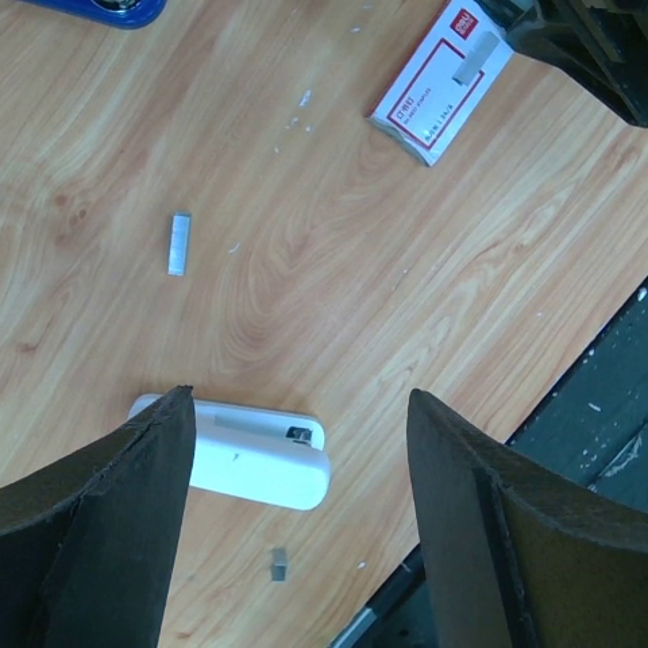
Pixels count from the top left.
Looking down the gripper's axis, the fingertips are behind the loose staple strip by 0.126 metres.
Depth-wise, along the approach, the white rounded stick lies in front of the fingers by 0.046 metres.
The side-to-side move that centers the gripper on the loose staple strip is 0.059 metres left.
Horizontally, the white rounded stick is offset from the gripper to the left.
